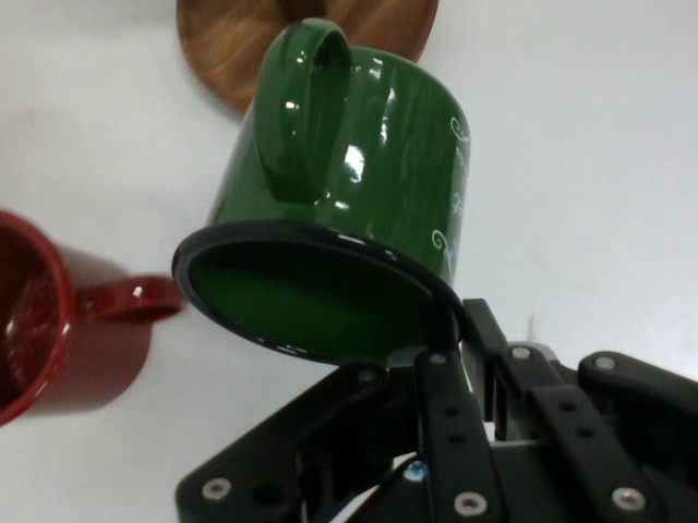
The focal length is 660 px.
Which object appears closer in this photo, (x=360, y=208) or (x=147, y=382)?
(x=360, y=208)

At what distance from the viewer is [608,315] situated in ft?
1.072

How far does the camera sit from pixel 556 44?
0.357m

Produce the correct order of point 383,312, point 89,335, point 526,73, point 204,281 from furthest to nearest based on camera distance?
1. point 526,73
2. point 89,335
3. point 383,312
4. point 204,281

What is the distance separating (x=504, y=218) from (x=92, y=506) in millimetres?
259

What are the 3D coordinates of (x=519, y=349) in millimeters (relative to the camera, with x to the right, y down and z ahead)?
(40, 21, 154)

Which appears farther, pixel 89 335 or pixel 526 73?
pixel 526 73

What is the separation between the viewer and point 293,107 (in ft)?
0.495

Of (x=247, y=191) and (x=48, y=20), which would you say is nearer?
(x=247, y=191)

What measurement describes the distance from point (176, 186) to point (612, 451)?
0.307 m

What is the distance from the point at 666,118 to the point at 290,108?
10.30 inches

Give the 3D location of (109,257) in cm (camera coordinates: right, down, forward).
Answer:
(-13.2, -0.2, 36.6)

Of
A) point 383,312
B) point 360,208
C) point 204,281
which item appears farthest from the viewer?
point 383,312

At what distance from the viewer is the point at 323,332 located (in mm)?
231

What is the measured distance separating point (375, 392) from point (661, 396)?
57mm

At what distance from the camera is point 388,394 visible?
14.3 centimetres

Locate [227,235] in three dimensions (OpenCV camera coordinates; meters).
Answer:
(-0.031, -0.006, 0.167)

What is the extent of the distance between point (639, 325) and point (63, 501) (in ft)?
0.997

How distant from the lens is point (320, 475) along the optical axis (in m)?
0.126

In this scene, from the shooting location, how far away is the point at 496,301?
13.19 inches

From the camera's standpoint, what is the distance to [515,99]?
0.354 m

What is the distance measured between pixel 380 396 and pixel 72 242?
28.4cm

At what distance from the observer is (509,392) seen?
14.1 cm
